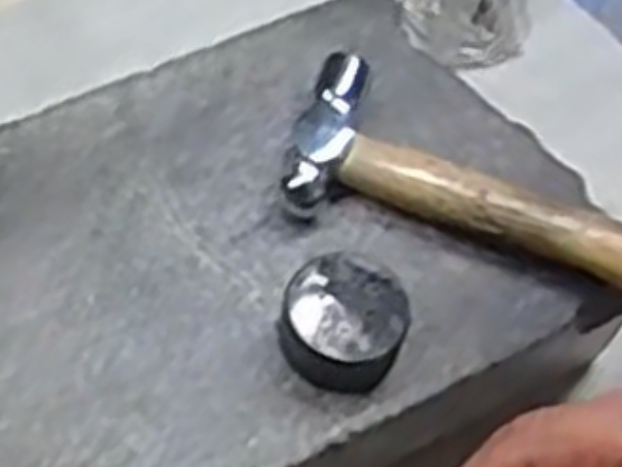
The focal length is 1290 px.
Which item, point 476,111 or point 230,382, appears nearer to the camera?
point 230,382

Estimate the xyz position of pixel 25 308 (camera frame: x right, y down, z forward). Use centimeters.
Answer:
(-8.9, 2.4, 39.9)

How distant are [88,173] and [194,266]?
2.01 inches

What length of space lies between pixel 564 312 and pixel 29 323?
173mm

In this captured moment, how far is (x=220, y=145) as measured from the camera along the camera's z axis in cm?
44.1

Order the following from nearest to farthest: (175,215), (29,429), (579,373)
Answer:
(29,429) < (175,215) < (579,373)

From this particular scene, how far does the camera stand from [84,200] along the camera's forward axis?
0.42 m

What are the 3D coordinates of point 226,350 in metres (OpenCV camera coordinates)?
(-0.026, 0.036, 0.401)

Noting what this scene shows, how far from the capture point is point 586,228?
0.43m

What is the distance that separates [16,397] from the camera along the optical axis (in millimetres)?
385

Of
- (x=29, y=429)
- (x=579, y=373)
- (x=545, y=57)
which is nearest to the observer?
(x=29, y=429)

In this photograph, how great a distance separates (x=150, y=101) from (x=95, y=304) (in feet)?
0.27

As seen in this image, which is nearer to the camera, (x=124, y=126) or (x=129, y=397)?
(x=129, y=397)

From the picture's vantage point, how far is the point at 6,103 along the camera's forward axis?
0.51 meters

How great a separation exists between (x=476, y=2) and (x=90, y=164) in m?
0.20

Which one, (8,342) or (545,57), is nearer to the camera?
(8,342)

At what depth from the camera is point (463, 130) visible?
0.46 m

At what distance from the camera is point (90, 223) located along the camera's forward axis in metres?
0.42

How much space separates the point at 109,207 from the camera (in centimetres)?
42.5

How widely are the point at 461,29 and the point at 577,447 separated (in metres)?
0.26

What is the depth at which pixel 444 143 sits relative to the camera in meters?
0.46

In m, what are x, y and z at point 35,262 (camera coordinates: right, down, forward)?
(-0.088, 0.009, 0.407)

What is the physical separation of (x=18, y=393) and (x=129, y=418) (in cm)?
3.5
